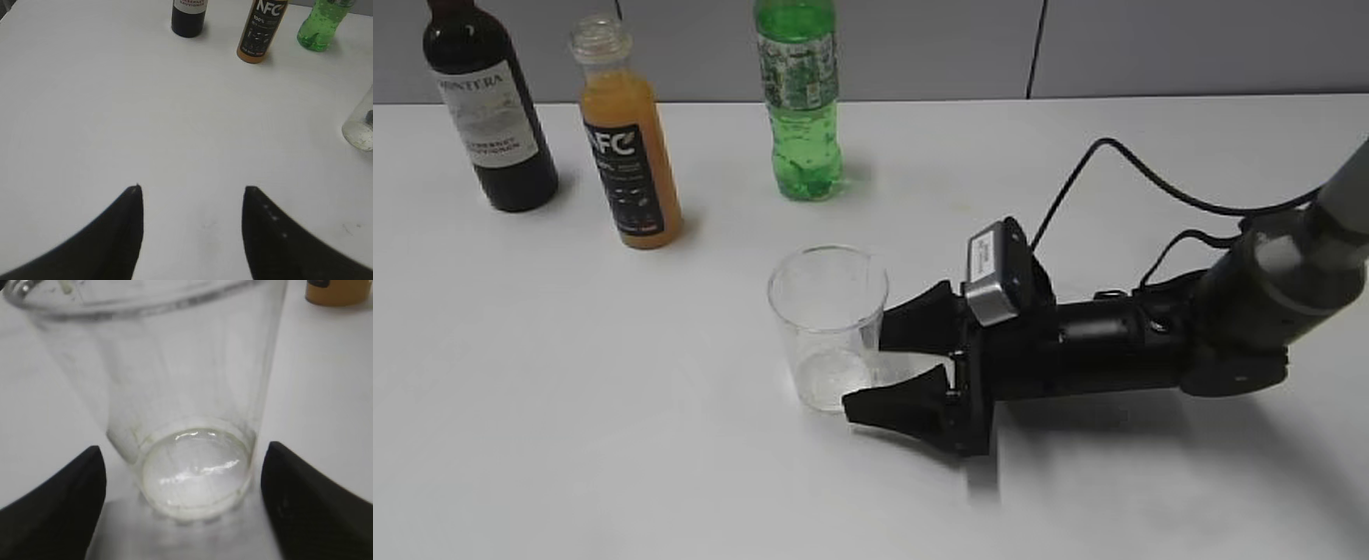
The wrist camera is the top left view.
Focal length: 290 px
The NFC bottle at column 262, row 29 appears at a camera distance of 46.1cm.
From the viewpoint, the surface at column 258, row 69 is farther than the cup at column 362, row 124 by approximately 10.0cm.
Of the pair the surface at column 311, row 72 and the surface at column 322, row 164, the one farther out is the surface at column 311, row 72.
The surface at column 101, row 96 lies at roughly 43.9cm from the camera.
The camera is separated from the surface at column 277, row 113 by 44.8cm.
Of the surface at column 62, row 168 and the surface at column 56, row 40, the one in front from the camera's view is the surface at column 62, row 168.
